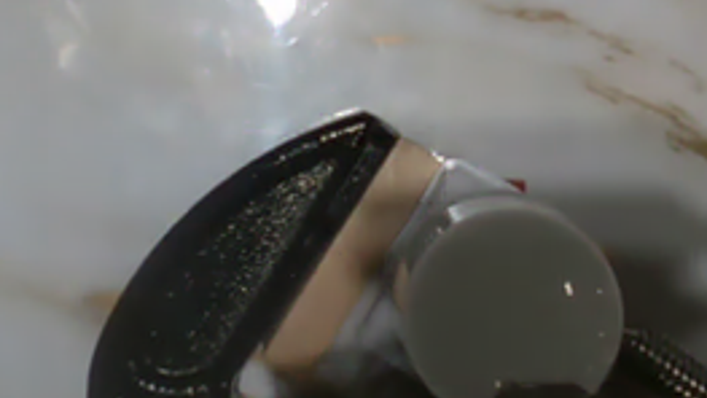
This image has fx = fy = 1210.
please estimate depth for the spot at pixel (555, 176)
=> 37.2 centimeters.
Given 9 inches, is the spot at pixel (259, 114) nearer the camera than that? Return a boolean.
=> False
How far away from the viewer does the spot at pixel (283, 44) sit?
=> 36.5 centimeters.
